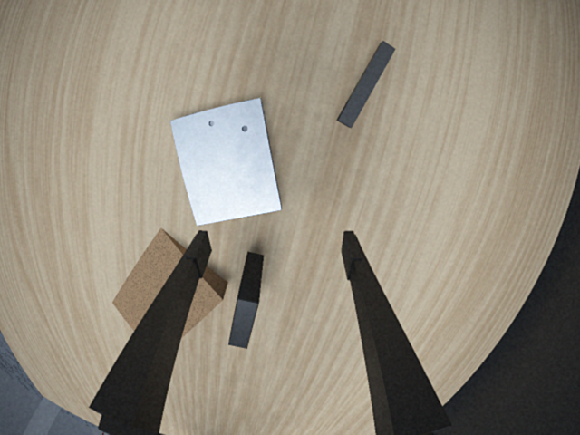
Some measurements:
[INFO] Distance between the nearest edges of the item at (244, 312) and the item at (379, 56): 13 cm
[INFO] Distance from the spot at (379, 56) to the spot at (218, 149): 14 cm
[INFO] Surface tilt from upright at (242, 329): 90°
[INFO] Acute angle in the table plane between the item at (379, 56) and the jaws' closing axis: 62°
